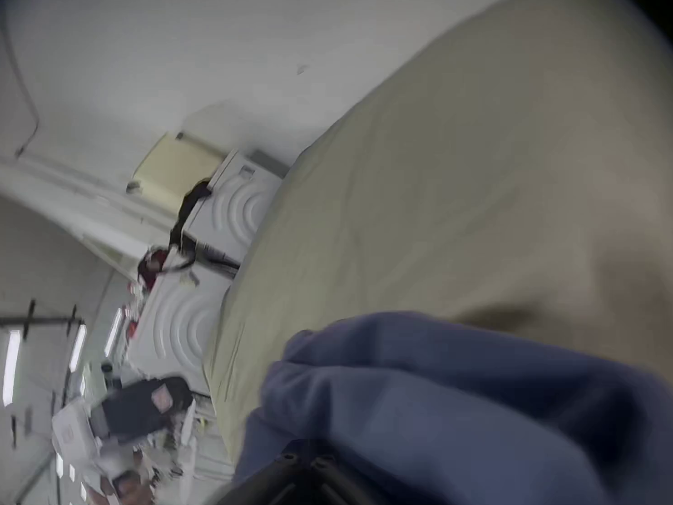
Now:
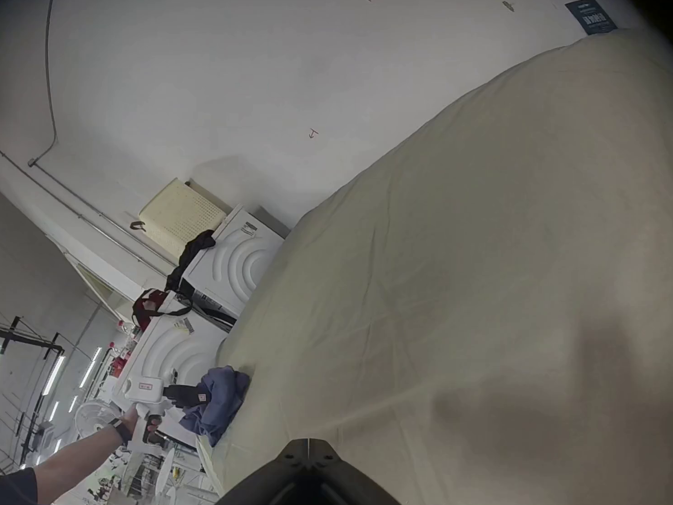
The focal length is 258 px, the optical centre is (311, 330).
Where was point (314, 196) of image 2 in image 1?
[311, 133]
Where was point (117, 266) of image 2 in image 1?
[121, 230]
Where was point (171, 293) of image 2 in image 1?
[173, 249]
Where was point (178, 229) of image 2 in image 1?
[174, 183]
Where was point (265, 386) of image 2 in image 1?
[259, 339]
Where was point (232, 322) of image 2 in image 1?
[236, 268]
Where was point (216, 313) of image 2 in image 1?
[220, 262]
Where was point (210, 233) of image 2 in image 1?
[206, 183]
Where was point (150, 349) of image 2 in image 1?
[159, 308]
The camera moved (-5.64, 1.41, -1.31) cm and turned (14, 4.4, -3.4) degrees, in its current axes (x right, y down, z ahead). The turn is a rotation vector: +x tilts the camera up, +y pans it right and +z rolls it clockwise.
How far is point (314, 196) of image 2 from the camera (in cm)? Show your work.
Same point in image 1: (311, 133)
Lens distortion: too large to triangulate
Estimated depth ≈ 124.6 cm
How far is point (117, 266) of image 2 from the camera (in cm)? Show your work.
Same point in image 1: (121, 230)
Lens distortion: too large to triangulate
Estimated depth ≈ 165.6 cm
